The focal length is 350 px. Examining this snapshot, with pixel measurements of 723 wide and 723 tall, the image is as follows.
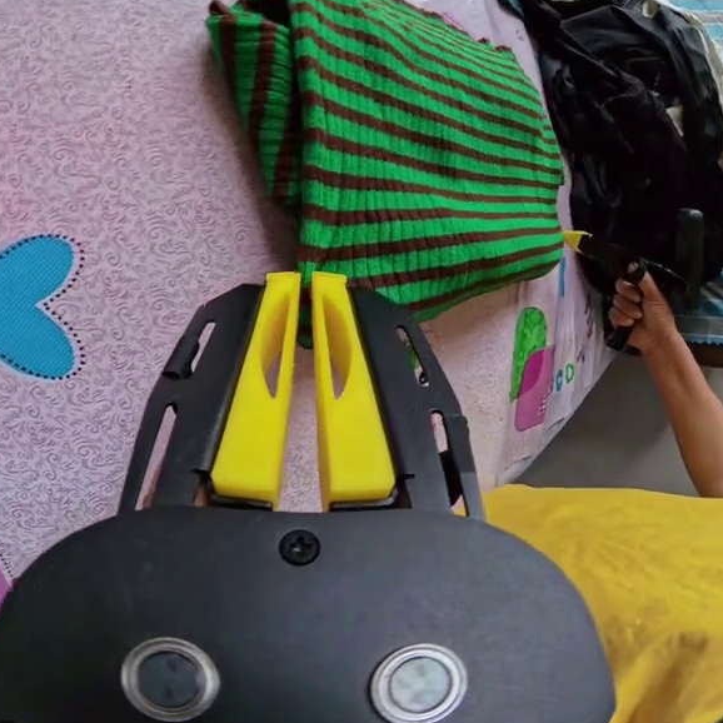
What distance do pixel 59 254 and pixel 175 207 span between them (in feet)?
0.225

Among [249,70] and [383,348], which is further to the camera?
[249,70]

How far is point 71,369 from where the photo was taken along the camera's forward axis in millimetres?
144

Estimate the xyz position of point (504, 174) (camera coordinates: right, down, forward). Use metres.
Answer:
(0.148, -0.172, 0.303)

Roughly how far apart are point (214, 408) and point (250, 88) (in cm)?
17.3

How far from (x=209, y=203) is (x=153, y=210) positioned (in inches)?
1.32

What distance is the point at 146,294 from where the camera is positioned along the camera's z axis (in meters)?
0.162

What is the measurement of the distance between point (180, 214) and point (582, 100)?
30.38 inches

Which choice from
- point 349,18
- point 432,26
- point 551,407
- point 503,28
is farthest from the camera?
point 551,407

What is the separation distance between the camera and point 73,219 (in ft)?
0.408

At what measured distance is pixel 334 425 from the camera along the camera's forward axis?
7.9cm

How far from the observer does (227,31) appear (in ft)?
0.398

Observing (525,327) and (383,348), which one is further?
(525,327)

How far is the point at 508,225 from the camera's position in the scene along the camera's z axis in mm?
302

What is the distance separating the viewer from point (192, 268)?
6.89 inches

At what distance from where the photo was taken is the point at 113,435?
168 mm

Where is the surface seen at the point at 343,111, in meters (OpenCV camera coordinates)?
(-0.005, -0.140, 0.167)

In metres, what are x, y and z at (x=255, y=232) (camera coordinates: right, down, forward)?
(-0.063, -0.078, 0.196)

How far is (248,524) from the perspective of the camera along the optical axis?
5.5 cm

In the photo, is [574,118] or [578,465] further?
[578,465]

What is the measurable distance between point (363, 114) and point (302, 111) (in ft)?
0.143

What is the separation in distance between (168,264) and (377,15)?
0.731 feet

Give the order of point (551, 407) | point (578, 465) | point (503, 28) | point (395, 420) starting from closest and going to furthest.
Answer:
point (395, 420) → point (503, 28) → point (551, 407) → point (578, 465)
